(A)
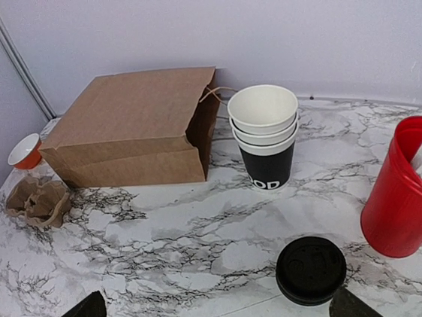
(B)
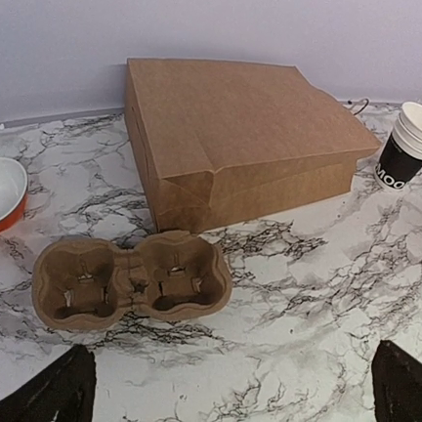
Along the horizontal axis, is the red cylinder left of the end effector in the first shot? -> no
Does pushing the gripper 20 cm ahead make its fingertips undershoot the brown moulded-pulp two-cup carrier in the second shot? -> yes
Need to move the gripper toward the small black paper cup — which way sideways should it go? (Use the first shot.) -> right
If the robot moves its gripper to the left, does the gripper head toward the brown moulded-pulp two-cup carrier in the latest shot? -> yes
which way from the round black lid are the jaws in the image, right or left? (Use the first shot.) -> left
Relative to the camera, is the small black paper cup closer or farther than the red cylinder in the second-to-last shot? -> farther
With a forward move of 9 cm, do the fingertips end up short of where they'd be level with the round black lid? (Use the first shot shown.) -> yes
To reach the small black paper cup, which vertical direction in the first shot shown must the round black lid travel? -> up
